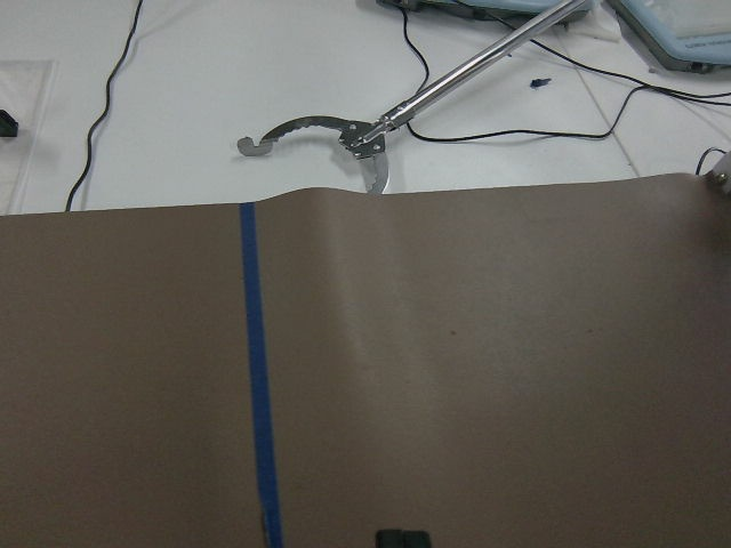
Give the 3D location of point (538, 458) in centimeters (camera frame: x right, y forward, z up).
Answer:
(9.6, 29.5, -10.1)

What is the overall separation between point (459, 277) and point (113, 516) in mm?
240

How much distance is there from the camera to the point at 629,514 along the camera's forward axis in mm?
283

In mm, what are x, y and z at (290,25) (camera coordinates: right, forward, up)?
(-95, 668, 316)

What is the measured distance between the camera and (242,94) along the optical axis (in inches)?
23.34

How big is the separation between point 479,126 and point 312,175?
203 millimetres

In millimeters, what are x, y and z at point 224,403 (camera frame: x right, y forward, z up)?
(-79, 296, -71)

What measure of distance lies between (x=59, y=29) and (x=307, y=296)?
1.749 ft

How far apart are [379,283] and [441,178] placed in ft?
0.780

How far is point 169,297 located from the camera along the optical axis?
328mm

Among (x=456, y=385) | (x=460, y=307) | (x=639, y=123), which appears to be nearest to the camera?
(x=456, y=385)

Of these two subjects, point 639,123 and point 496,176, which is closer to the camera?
point 496,176

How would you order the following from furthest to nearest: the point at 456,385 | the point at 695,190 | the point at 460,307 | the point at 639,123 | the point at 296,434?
the point at 639,123 > the point at 695,190 > the point at 460,307 > the point at 456,385 > the point at 296,434

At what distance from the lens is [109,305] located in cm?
32.2

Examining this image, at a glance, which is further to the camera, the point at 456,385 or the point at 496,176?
the point at 496,176

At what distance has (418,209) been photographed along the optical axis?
1.254ft

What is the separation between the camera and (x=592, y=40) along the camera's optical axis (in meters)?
0.705

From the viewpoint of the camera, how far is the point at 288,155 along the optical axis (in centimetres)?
54.6

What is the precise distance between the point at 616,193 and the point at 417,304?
190 mm

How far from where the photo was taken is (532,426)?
30.4 cm

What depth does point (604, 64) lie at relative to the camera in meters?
0.678

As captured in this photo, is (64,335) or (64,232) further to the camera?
(64,232)

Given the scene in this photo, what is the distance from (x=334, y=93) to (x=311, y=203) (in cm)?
28.1
